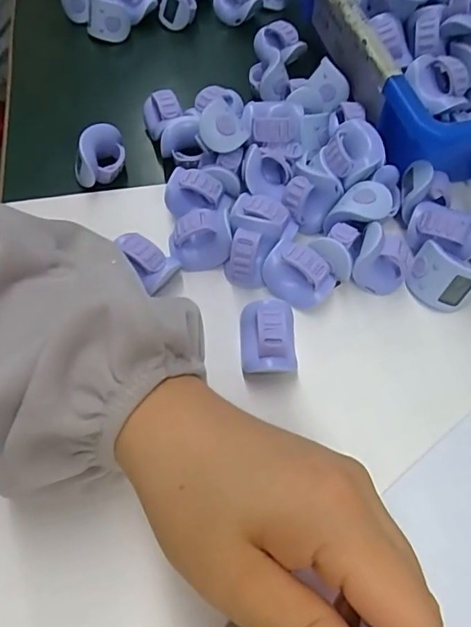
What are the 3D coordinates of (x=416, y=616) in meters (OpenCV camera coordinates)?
(0.051, 0.085, 0.136)

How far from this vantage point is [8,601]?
218 mm

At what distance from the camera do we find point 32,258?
0.704ft

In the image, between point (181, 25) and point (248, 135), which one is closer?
point (248, 135)

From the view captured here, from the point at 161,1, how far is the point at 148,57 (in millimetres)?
48

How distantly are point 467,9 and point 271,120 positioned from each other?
5.41 inches

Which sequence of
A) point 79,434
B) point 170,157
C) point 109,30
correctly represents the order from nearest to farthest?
point 79,434 → point 170,157 → point 109,30

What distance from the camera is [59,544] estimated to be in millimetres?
223

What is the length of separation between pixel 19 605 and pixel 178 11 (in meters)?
0.437

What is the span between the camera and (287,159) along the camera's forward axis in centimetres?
31.6

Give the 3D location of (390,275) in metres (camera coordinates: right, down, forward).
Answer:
(0.091, -0.023, 0.287)

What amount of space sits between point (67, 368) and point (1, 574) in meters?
0.116

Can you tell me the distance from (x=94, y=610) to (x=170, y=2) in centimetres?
44.2

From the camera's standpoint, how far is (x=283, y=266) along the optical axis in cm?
27.7

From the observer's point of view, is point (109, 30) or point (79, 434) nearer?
point (79, 434)

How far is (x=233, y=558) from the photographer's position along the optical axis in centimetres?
14.7

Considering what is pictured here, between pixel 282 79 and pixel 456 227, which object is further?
pixel 282 79

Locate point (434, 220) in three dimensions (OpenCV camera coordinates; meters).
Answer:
(0.118, -0.055, 0.289)

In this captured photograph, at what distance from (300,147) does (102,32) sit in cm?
21.9

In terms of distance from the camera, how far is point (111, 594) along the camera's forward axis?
218 mm

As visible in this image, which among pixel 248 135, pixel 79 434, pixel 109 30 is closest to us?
pixel 79 434

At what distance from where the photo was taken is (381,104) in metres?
0.309

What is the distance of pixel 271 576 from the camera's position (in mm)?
147
